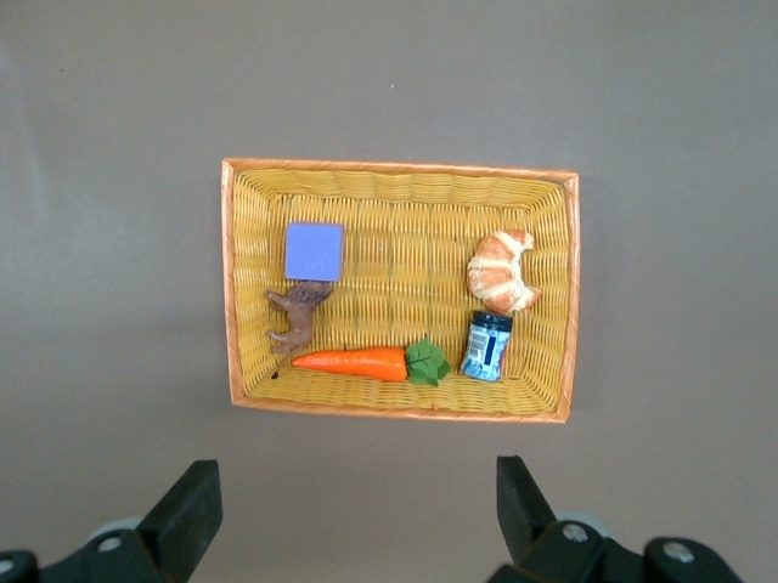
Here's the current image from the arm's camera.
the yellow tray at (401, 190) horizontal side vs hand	right
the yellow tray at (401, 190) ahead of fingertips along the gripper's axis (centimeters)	39.8
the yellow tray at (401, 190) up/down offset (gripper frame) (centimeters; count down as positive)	-13.4
